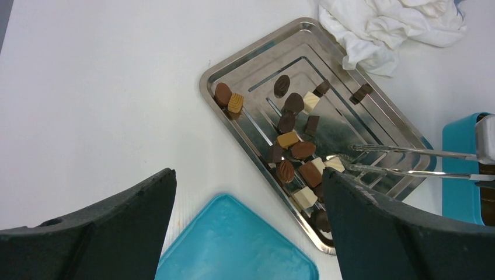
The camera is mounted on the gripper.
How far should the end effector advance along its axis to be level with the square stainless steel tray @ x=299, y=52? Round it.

~33cm

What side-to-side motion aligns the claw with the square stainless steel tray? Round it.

9cm to the right

